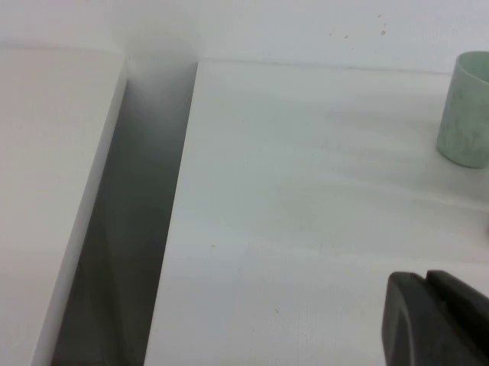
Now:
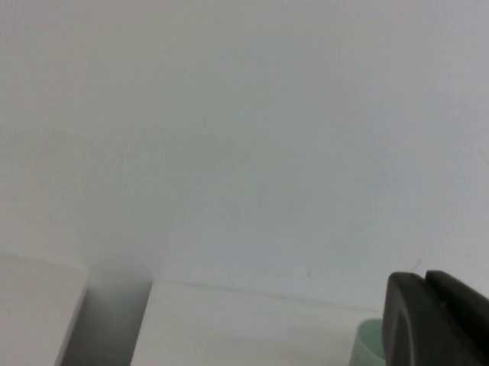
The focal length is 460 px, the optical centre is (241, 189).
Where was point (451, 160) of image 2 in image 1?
out of view
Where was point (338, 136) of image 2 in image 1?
out of view
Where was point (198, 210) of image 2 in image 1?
out of view
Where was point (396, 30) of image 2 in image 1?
out of view
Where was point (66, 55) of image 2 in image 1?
out of view
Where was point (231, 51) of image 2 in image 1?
out of view
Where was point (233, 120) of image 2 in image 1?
out of view
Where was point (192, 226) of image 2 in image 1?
out of view
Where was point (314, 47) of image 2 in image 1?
out of view
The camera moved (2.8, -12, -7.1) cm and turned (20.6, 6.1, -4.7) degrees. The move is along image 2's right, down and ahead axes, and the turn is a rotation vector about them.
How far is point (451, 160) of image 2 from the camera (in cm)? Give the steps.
Match in image 1: out of view, so can't triangulate
Depth ≈ 58.7 cm
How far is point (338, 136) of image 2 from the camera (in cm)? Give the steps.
Match in image 1: out of view, so can't triangulate
Depth ≈ 56.6 cm
